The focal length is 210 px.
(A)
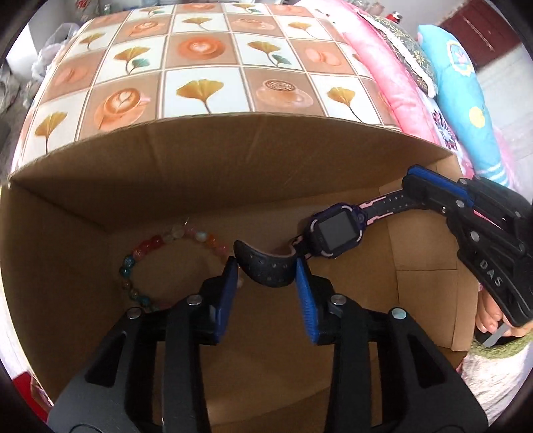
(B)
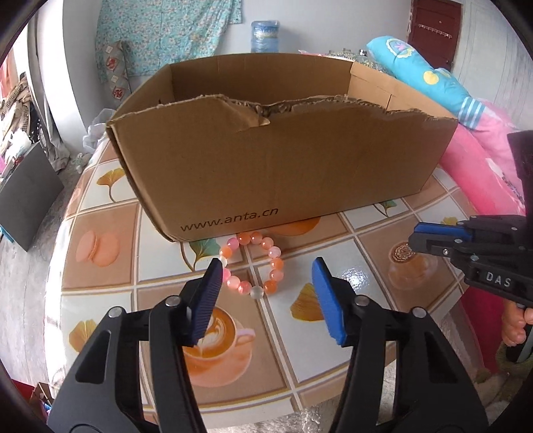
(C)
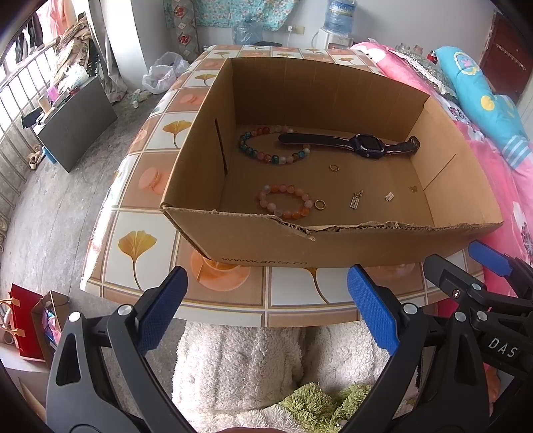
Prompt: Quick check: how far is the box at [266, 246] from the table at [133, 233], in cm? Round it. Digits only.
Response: 17

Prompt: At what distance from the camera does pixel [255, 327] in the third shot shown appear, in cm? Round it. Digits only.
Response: 17

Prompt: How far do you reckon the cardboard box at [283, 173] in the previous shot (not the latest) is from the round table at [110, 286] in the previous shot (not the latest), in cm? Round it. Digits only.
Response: 17

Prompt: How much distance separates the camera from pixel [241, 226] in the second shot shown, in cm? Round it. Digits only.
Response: 16

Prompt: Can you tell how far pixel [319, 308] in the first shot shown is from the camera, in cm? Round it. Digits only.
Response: 7

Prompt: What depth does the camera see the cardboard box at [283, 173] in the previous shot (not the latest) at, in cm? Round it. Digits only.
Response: 13

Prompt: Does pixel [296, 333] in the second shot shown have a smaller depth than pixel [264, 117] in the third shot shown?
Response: Yes.

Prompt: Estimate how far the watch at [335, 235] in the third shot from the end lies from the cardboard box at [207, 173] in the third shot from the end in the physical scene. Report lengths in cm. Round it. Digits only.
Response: 12

